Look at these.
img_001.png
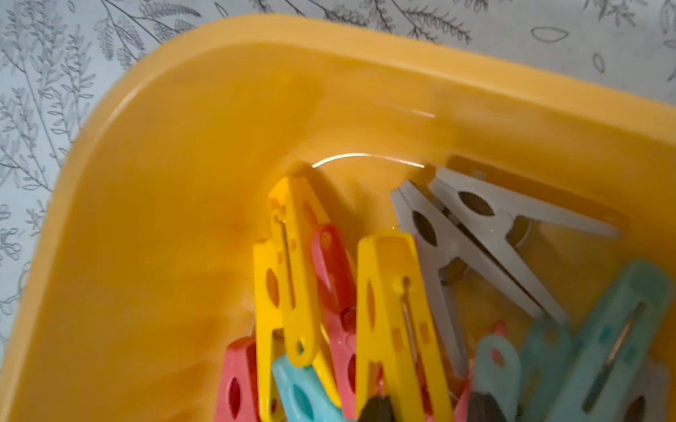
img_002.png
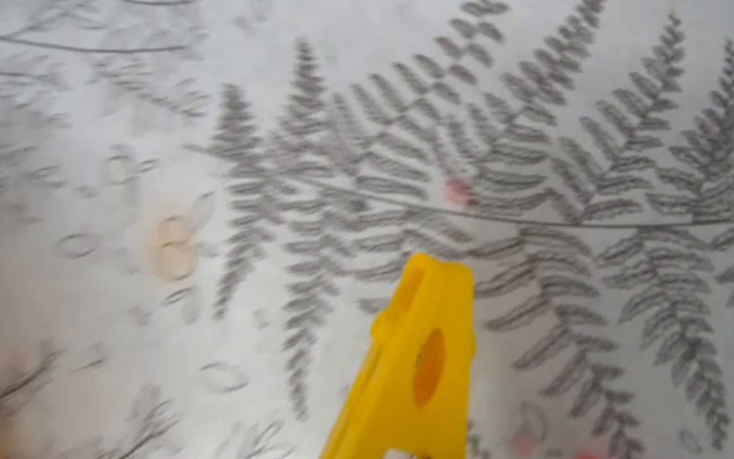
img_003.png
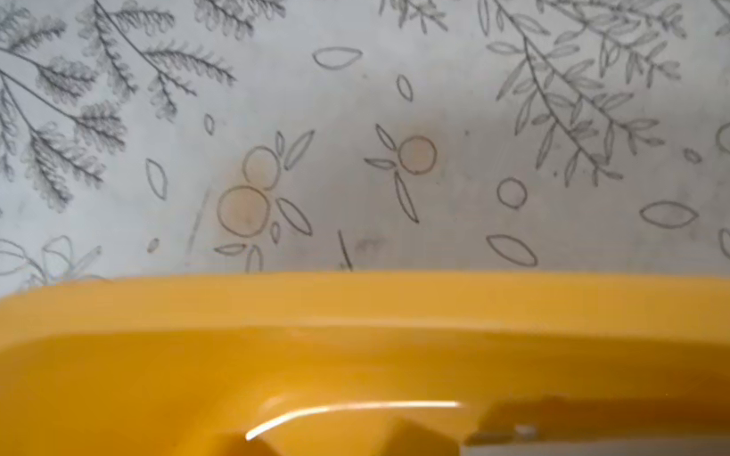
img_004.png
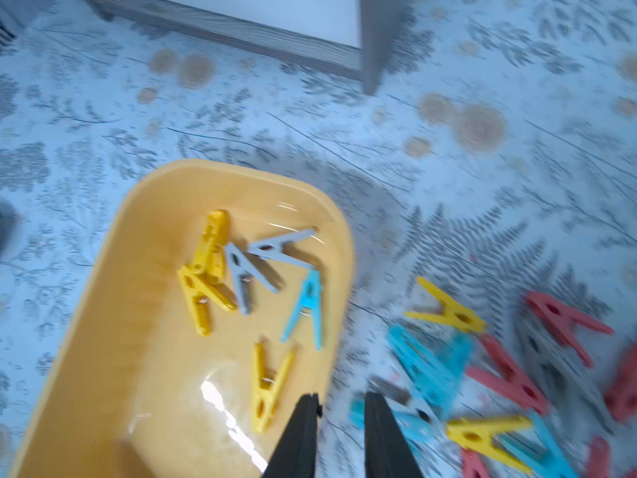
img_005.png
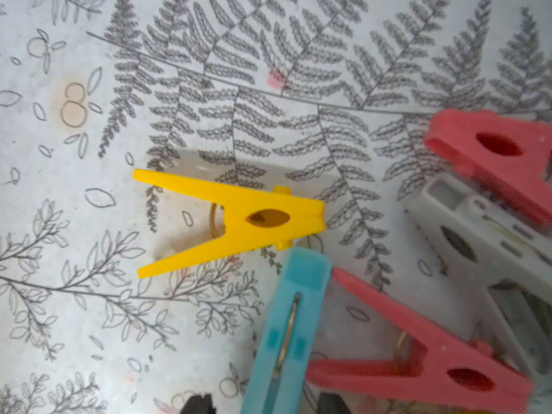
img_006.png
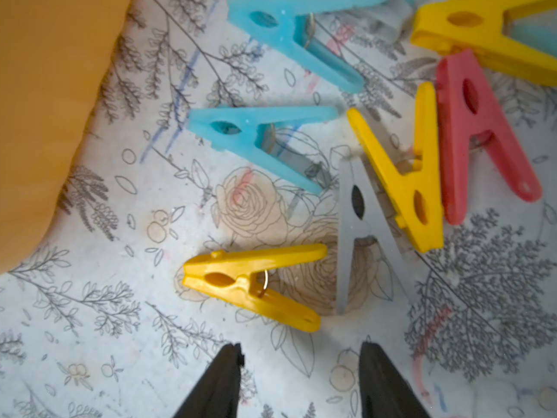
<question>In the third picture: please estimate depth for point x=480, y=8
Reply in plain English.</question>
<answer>It's 13.4cm away.</answer>
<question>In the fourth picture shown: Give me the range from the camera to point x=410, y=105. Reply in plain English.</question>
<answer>I'd say 26.0cm.</answer>
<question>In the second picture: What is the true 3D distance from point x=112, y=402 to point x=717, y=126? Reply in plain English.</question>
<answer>I'd say 14.6cm.</answer>
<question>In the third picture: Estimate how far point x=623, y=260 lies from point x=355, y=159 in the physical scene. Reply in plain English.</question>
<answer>Estimated: 6.2cm.</answer>
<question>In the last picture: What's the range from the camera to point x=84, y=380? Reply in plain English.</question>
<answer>14.3cm.</answer>
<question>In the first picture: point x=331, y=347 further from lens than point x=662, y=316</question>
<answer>yes</answer>
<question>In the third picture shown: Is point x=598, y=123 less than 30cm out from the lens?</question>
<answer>yes</answer>
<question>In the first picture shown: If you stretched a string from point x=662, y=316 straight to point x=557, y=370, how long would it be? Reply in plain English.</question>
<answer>I get 3.2cm.</answer>
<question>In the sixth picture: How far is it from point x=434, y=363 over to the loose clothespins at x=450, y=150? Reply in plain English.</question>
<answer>My estimate is 8.0cm.</answer>
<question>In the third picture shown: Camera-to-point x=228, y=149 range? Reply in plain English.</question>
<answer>Its depth is about 15.1cm.</answer>
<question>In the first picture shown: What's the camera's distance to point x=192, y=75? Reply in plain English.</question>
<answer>That's 11.3cm.</answer>
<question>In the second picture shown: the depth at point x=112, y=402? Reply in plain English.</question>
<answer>About 14.2cm.</answer>
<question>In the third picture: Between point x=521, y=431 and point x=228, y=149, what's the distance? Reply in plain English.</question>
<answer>Close to 9.1cm.</answer>
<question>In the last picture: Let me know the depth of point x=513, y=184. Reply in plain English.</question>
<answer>That's 10.0cm.</answer>
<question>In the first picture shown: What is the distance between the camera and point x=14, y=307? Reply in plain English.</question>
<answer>Looks like 21.4cm.</answer>
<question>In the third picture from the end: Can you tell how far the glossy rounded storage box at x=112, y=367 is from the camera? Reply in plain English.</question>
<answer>Its depth is about 21.9cm.</answer>
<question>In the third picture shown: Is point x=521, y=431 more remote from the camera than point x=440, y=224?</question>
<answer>no</answer>
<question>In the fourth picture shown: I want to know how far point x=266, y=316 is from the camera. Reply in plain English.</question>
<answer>That's 23.3cm.</answer>
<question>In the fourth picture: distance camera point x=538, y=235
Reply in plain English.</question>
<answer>The depth is 21.1cm.</answer>
